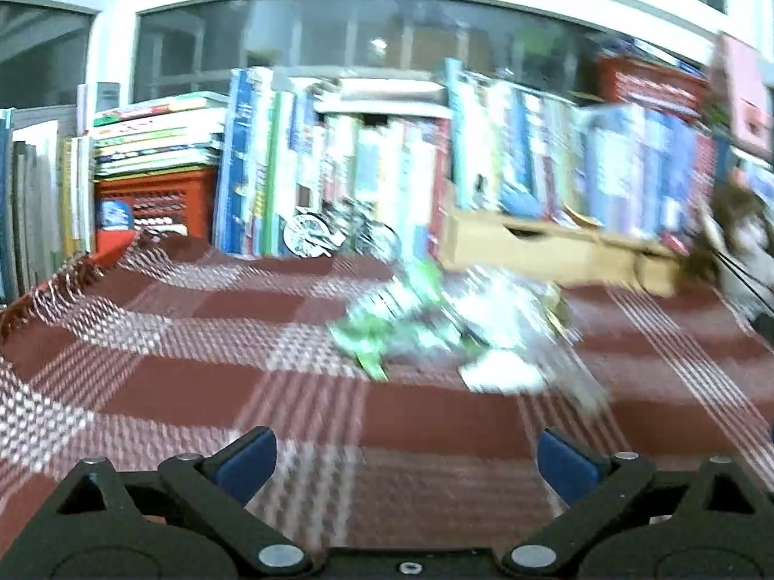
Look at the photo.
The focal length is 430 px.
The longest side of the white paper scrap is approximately 7.1 cm.
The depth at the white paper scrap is 34.4 cm.
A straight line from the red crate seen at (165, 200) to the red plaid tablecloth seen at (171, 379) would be 40.6 cm long.
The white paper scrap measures 3.6 cm across.
